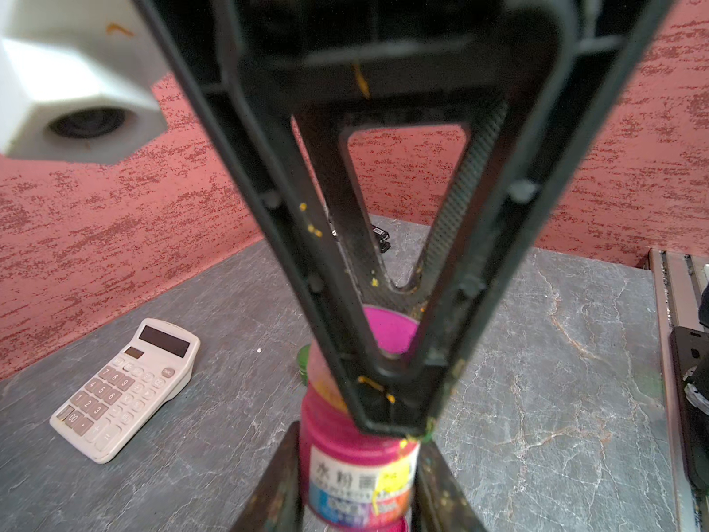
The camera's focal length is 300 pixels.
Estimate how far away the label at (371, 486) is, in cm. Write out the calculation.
Physical size ≈ 2.4 cm
Edges: (308, 487), (412, 486)
Apparent size = √((412 − 308)² + (487 − 486)²) = 104 px
Depth = focal length × physical size ÷ apparent size = 300 × 2.4 ÷ 104 = 6.9 cm
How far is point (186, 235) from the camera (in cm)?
60.8
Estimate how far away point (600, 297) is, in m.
0.440
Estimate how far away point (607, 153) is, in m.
0.499
